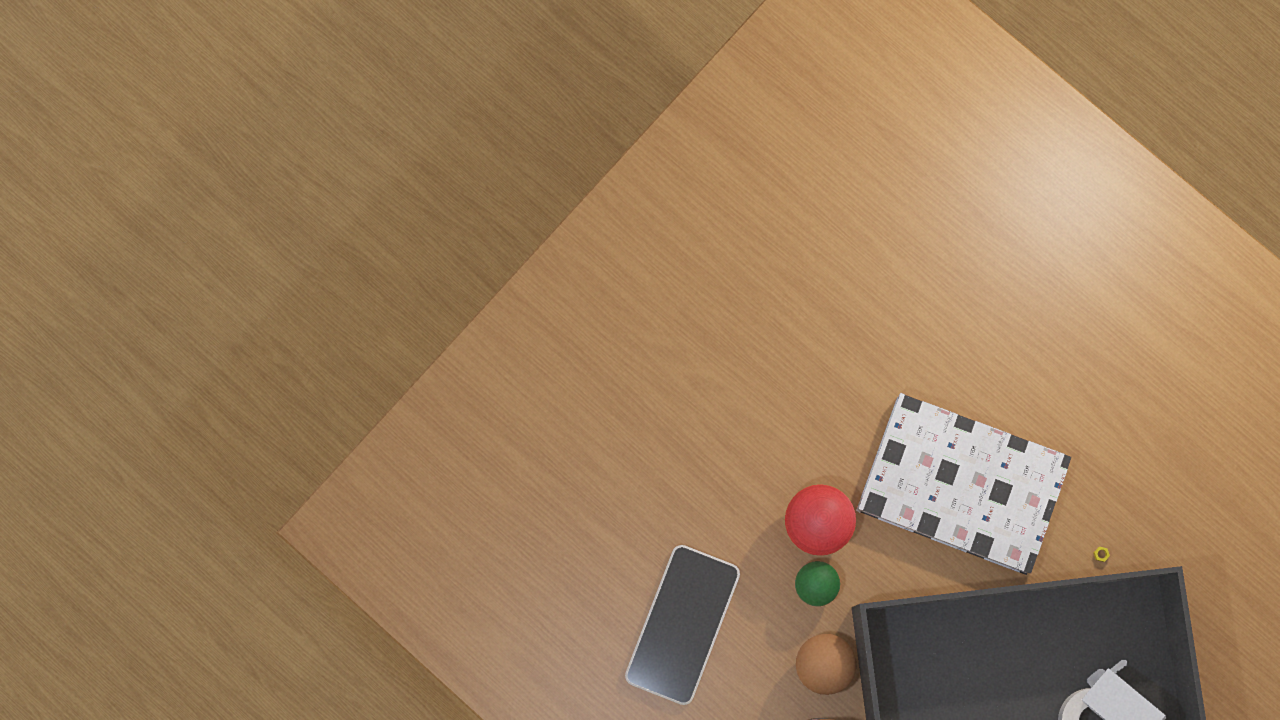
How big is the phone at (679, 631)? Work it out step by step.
Actual size ≈ 14.1 cm
Opposite edges: (655, 694), (709, 555)
Apparent size = √((709 − 655)² + (694 − 555)²) = 149 px
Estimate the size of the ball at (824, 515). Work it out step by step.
Actual size ≈ 6.5 cm
Opposite edges: (795, 544), (845, 495)
Apparent size = √((845 − 795)² + (544 − 495)²) = 70 px
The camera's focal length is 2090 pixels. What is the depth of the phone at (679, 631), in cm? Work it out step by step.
Distance from the camera = focal length × actual size / apparent size = 2090 × 14.1 / 149 = 197.8 cm
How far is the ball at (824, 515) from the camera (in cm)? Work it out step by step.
Distance from the camera = focal length × actual size / apparent size = 2090 × 6.5 / 70 = 194.1 cm
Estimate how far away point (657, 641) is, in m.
1.980
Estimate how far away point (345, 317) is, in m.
2.709
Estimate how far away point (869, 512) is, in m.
1.983
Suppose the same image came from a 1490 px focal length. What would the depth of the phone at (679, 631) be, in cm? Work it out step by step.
Distance from the camera = focal length × actual size / apparent size = 1490 × 14.1 / 149 = 141.0 cm
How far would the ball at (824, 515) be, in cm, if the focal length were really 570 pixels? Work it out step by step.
Distance from the camera = focal length × actual size / apparent size = 570 × 6.5 / 70 = 52.9 cm
